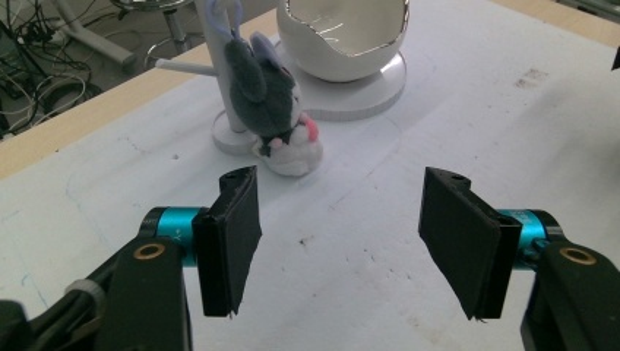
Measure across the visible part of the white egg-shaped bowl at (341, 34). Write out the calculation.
True size ≈ 11.9 cm
Edges: (281, 40), (401, 40)
Apparent size = 401 - 281 = 120 px
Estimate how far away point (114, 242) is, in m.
0.262
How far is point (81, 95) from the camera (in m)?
1.297
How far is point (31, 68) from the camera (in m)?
1.285
